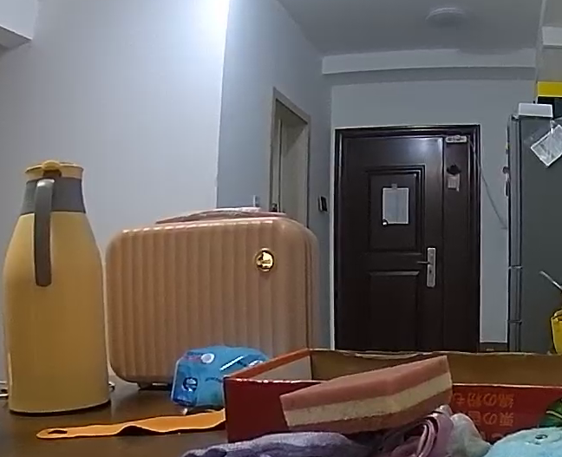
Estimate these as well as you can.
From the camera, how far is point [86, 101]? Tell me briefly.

From the lens, point [86, 101] is about 3.50 meters away.

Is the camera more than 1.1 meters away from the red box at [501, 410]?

no

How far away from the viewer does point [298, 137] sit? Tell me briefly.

The distance from the camera to point [298, 137] is 4.71 meters.

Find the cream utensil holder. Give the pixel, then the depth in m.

I'd need a view that shows the cream utensil holder, and this one doesn't.

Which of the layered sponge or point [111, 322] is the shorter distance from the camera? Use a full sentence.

In the comparison between the layered sponge and point [111, 322], the closer to the camera is the layered sponge.

